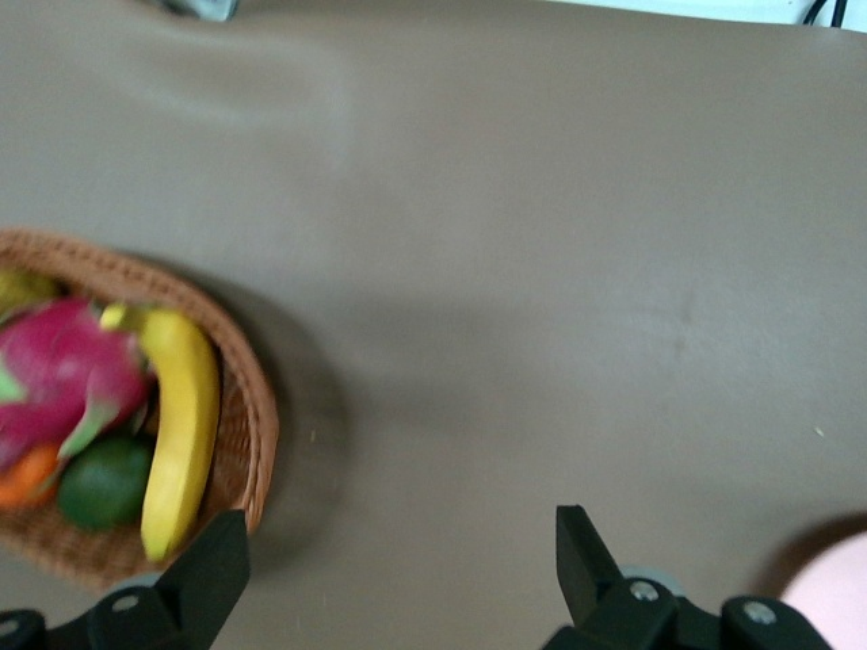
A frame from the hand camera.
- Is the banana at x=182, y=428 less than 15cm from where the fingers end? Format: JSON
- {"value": false}
